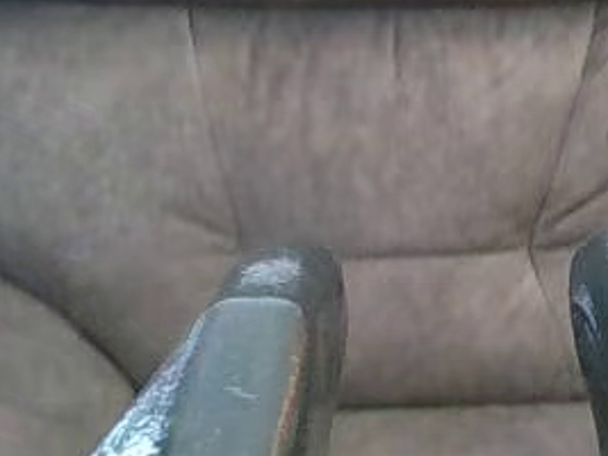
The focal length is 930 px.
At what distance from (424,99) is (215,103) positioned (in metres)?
0.158

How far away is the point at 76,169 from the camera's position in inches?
27.21

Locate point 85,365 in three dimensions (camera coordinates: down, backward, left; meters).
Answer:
(0.100, -0.696, 0.160)

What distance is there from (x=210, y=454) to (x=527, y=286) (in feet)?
2.192

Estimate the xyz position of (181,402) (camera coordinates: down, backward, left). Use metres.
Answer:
(0.012, -0.067, 0.009)

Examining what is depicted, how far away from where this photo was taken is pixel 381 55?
27.38 inches

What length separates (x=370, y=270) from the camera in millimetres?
700

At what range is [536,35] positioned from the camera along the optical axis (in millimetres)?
699

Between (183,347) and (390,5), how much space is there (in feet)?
2.149

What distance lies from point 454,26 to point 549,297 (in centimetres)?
22.4

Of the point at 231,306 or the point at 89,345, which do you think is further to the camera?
the point at 89,345

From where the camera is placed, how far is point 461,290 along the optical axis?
70.1cm

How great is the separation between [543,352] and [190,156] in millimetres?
310

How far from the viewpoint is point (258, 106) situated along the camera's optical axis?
2.276 feet

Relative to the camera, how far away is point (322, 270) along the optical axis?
91mm

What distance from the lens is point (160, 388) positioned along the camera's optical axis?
7.0 centimetres

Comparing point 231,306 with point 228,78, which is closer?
point 231,306

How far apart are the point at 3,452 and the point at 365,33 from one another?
15.17 inches

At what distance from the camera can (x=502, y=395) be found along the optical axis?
2.330 ft

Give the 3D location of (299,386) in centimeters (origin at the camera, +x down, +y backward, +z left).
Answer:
(1.2, -6.9, 0.0)
